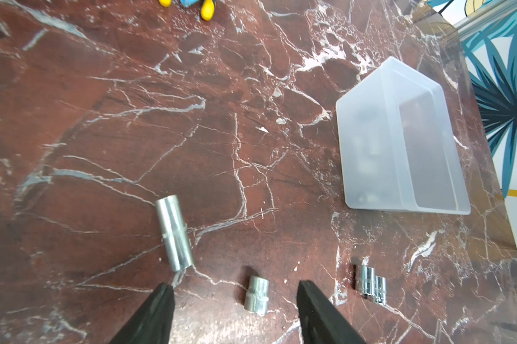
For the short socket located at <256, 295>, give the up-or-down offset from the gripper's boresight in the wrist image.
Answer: down: 0.063m
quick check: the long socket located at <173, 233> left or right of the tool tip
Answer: left
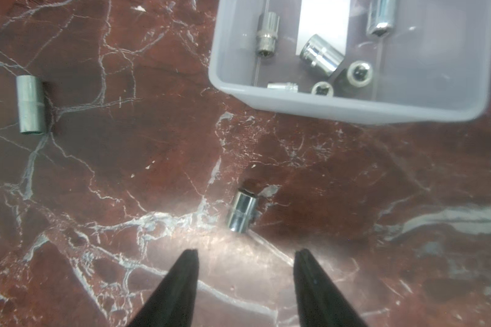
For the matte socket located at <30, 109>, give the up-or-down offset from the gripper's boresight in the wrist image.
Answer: up: 0.031m
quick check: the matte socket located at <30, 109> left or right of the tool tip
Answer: left
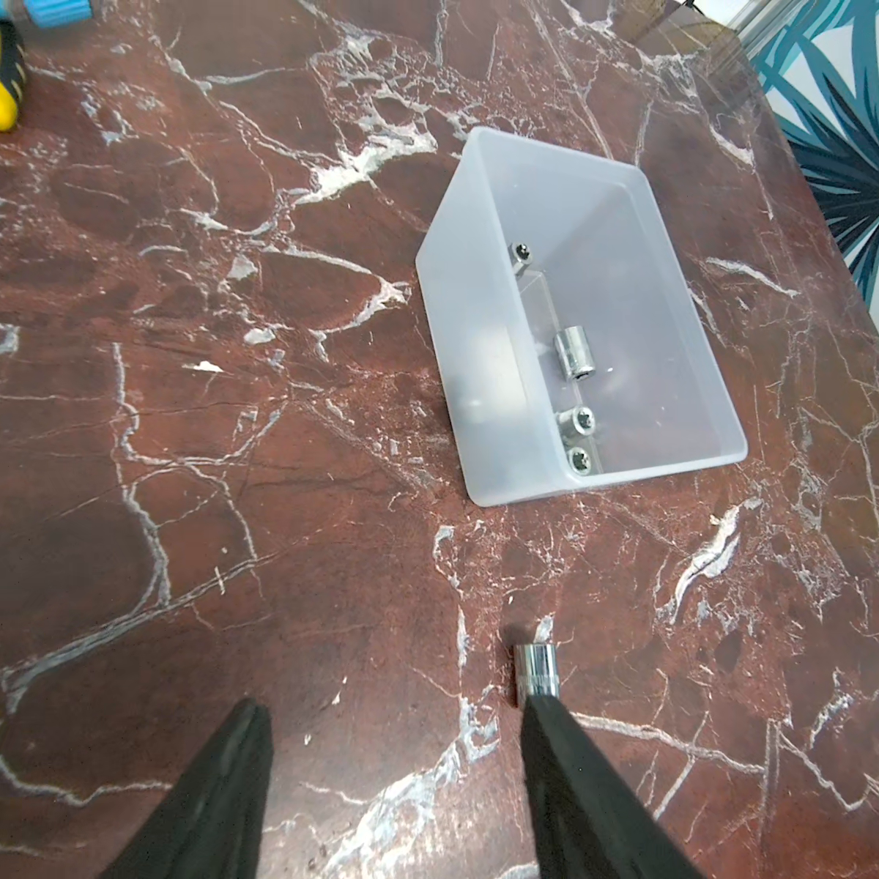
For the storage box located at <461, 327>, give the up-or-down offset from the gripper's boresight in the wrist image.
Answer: up: 0.029m
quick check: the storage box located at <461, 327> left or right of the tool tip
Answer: right
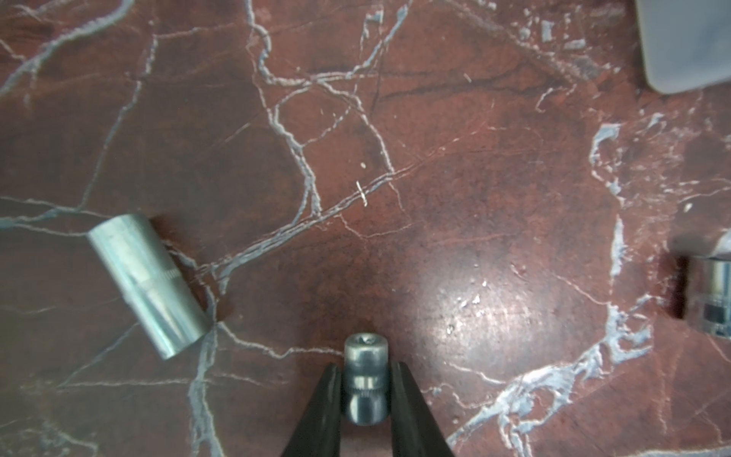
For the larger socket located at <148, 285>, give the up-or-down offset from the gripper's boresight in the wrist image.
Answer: up: 0.033m
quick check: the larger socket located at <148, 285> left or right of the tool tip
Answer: left
